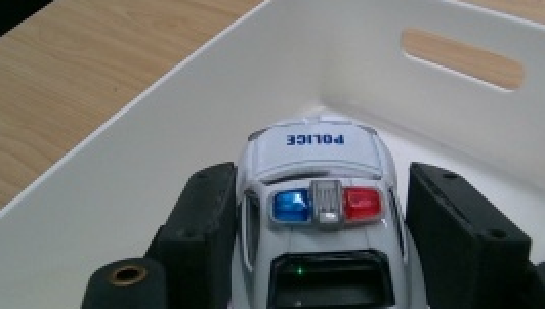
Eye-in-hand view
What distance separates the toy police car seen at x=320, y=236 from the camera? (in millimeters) 78
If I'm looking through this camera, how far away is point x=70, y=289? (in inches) 8.7
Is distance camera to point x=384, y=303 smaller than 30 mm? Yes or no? No
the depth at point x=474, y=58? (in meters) 0.337
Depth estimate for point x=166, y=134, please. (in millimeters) 235
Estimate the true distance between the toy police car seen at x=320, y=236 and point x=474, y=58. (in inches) 12.2
